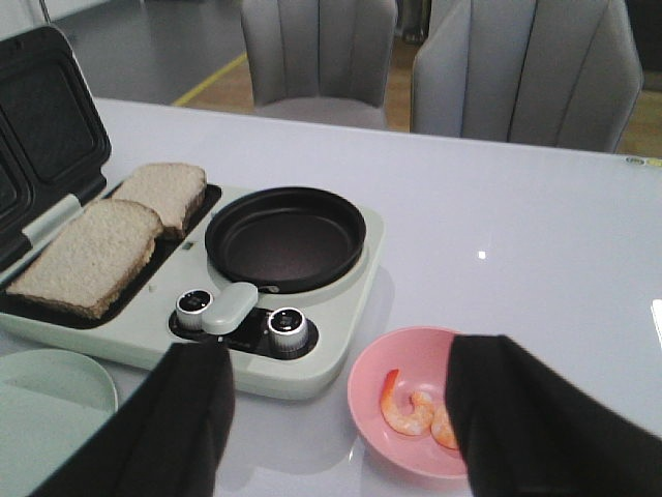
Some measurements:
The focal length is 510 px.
distance camera to the spot at 603,424	7 centimetres
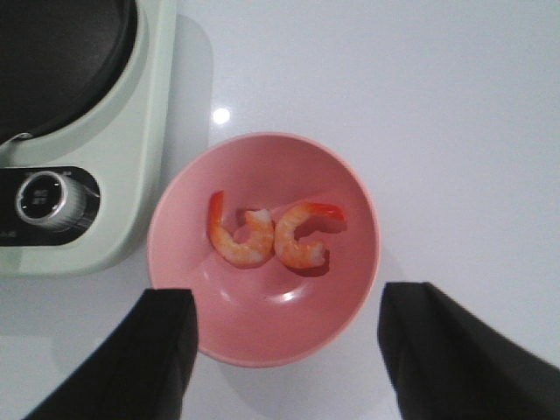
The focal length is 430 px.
distance camera to the spot at 104,151	28 centimetres
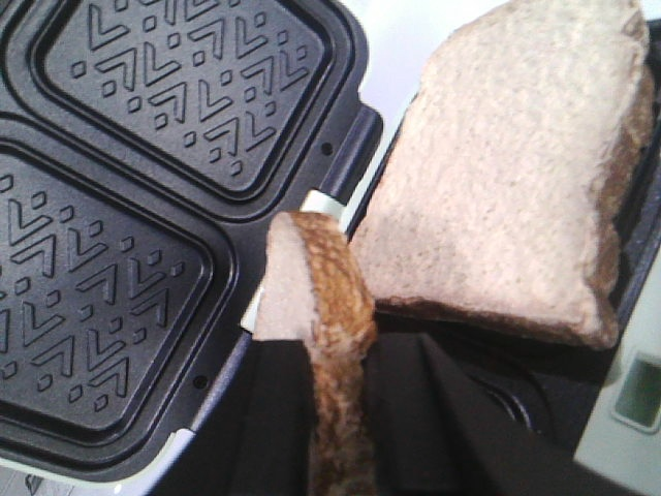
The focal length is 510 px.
distance camera to the spot at 568,179	15 centimetres
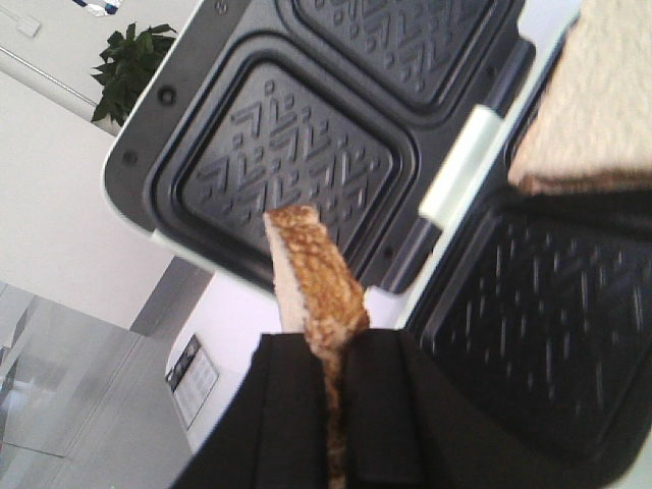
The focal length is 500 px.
distance camera to the spot at 415,85	31 centimetres
